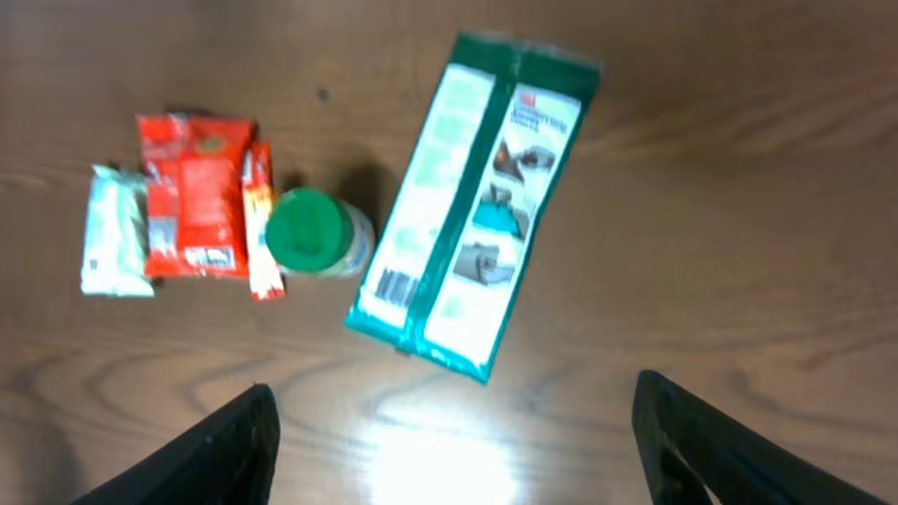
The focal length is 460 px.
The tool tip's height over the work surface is 12.2 inches.
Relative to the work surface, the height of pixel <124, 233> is 1.1 inches.
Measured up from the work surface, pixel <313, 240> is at 3.3 inches.
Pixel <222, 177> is 1.1 inches above the work surface.
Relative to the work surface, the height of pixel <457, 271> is 0.7 inches.
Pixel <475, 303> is 0.7 inches above the work surface.
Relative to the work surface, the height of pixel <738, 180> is 0.0 inches.
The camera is 16.0 inches above the work surface.
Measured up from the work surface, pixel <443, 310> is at 0.6 inches.
